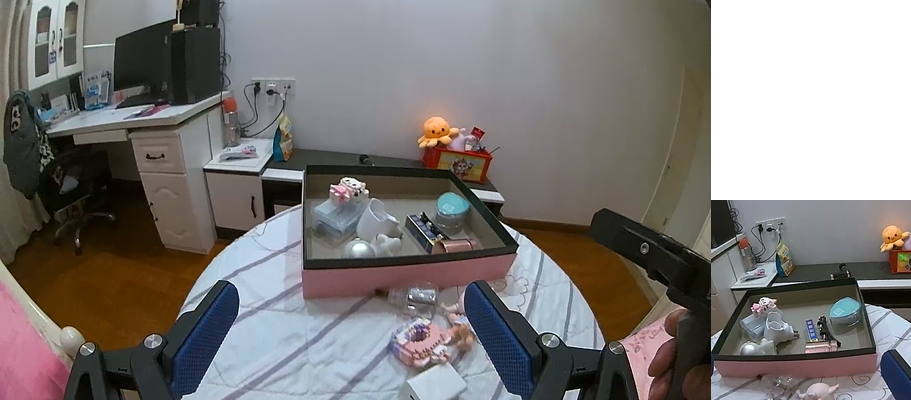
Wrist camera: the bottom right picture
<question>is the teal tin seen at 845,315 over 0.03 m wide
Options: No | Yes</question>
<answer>Yes</answer>
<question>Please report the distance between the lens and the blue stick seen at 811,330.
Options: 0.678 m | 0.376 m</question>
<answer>0.376 m</answer>
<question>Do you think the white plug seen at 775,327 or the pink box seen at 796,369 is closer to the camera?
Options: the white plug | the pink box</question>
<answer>the pink box</answer>
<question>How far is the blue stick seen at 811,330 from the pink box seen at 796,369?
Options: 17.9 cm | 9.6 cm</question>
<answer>9.6 cm</answer>
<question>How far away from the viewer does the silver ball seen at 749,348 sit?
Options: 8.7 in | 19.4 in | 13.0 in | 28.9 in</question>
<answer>13.0 in</answer>
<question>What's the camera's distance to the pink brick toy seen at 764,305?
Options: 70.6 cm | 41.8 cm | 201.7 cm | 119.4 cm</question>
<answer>41.8 cm</answer>
